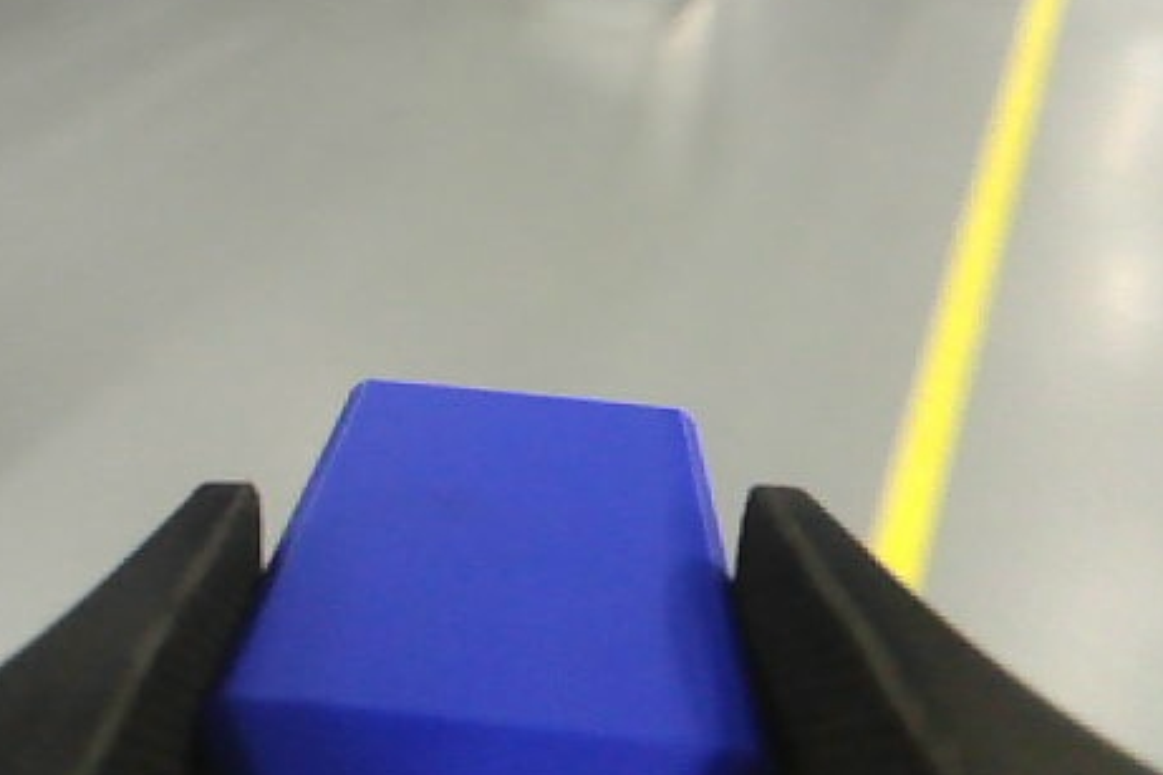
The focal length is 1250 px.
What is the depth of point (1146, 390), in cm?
175.9
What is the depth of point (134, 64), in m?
2.316
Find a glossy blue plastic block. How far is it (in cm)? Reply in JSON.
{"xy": [483, 708], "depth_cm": 9.6}
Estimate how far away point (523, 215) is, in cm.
200.2
